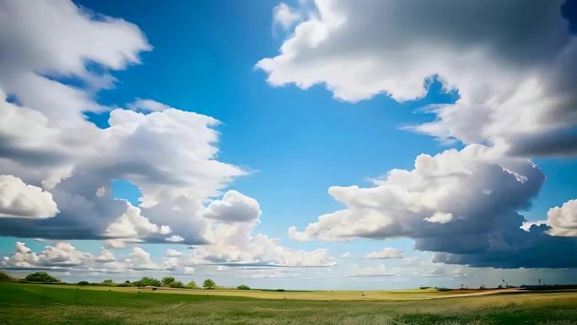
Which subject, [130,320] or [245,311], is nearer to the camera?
[130,320]

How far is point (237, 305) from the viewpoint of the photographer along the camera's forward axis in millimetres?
78375

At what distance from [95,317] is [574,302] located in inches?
2723

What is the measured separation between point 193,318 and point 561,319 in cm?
4692

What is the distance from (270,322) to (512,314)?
100ft

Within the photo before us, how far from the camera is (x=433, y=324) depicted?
144 ft

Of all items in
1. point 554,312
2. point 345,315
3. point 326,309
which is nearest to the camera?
point 554,312

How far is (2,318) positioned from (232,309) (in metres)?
34.5

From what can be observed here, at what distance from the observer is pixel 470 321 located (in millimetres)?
43969

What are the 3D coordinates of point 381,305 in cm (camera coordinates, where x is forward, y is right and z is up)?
(7462, 1852, -2833)

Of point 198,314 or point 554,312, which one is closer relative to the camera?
point 554,312

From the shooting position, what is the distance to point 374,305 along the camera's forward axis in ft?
247

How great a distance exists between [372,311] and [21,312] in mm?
52244

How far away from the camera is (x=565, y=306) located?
51.8 m

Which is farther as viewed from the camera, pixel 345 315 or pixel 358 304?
pixel 358 304

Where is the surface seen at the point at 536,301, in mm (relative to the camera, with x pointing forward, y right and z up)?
(56812, 37587, -21059)

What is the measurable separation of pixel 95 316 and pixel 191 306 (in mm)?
23643

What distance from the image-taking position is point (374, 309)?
64438mm

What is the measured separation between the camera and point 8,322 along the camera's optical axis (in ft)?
142

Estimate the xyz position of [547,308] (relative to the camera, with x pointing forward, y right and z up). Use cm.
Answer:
(5072, 3504, -1971)

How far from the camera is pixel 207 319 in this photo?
54.2m

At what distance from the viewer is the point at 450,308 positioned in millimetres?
57281

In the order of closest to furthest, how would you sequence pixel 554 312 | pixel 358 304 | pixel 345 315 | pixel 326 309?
pixel 554 312 < pixel 345 315 < pixel 326 309 < pixel 358 304
